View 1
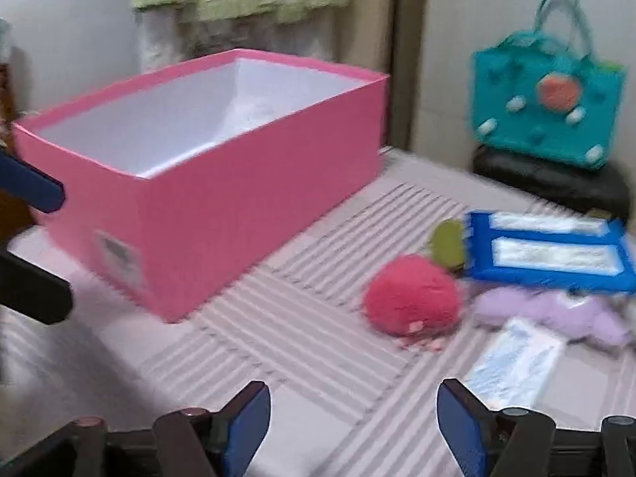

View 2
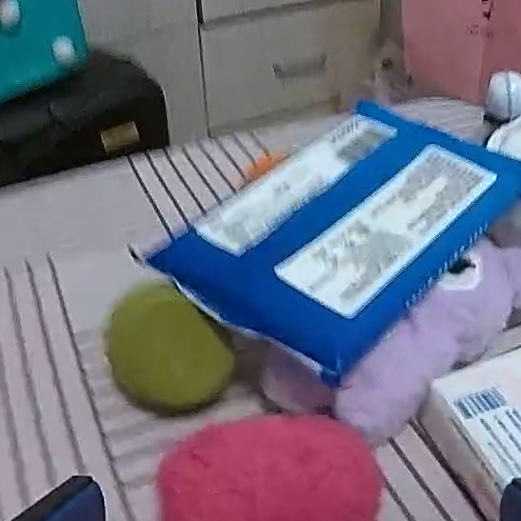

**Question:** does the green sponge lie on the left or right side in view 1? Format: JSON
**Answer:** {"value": "right"}

